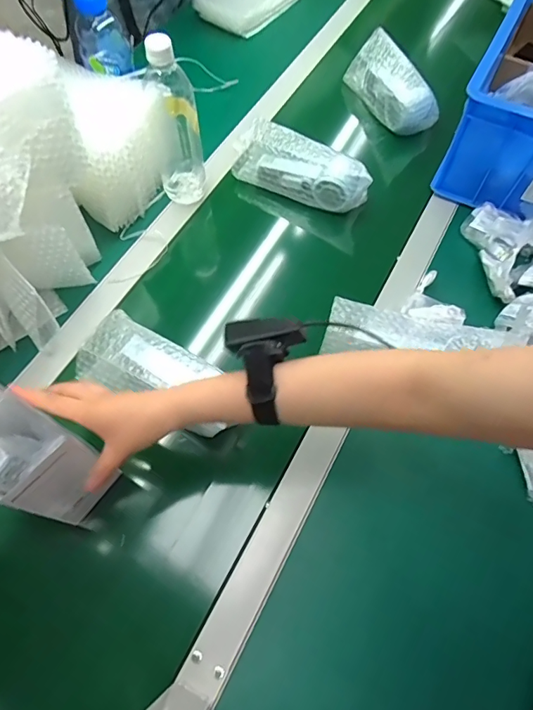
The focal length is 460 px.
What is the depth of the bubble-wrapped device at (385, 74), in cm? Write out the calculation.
Opposite edges: (360, 49), (430, 128)
Real span ≈ 17.9 cm
Span in the image = √((430 − 360)² + (128 − 49)²) = 106 px
Depth = focal length × real span / span in the image = 460 × 17.9 / 106 = 77.7 cm
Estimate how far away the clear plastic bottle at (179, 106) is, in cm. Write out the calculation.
Opposite edges: (159, 32), (189, 204)
Real span ≈ 24.1 cm
Span in the image = √((189 − 159)² + (204 − 32)²) = 175 px
Depth = focal length × real span / span in the image = 460 × 24.1 / 175 = 63.3 cm
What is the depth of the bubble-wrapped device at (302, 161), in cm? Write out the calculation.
Opposite edges: (236, 145), (367, 196)
Real span ≈ 21.1 cm
Span in the image = √((367 − 236)² + (196 − 145)²) = 141 px
Depth = focal length × real span / span in the image = 460 × 21.1 / 141 = 68.8 cm
